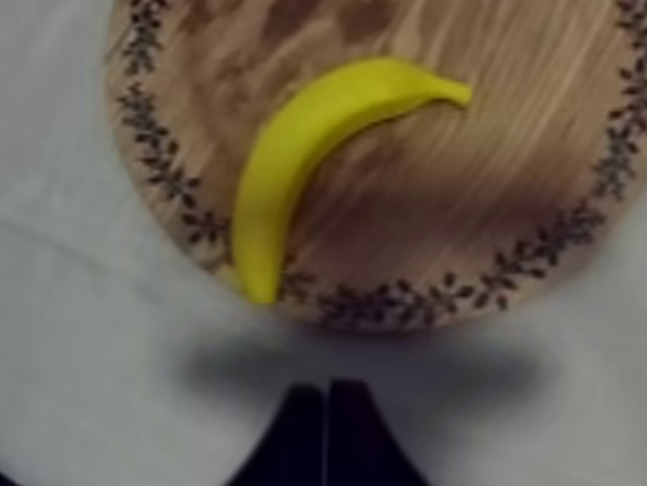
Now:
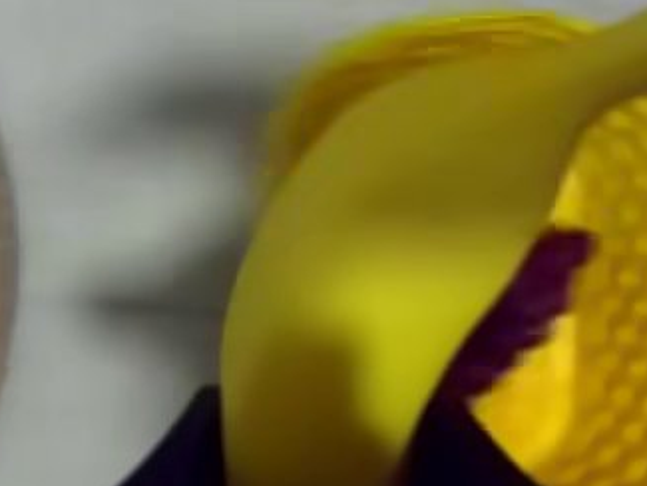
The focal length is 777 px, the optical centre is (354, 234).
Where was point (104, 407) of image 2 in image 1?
out of view
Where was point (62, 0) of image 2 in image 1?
out of view
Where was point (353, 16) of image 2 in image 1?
out of view
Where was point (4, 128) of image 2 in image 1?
out of view
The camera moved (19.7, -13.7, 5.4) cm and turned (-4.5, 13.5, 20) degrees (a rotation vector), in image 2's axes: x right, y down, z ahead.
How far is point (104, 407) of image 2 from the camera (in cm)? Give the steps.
Same point in image 1: out of view, so can't triangulate
Depth by eye: about 34.5 cm
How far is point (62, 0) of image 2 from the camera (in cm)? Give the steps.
Same point in image 1: out of view, so can't triangulate
Depth by eye: about 34.6 cm
